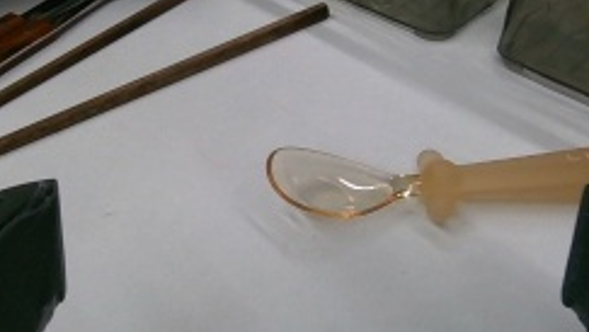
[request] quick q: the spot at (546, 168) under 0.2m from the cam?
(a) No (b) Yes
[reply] b
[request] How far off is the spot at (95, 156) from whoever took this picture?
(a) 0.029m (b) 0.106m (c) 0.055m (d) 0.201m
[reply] d
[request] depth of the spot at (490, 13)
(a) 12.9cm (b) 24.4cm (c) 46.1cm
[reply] b
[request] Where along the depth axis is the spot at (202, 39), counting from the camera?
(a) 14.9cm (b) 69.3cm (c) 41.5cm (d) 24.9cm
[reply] d
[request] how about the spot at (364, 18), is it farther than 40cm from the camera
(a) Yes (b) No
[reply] b
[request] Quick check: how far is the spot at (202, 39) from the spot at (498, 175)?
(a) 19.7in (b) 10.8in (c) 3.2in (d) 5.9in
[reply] d
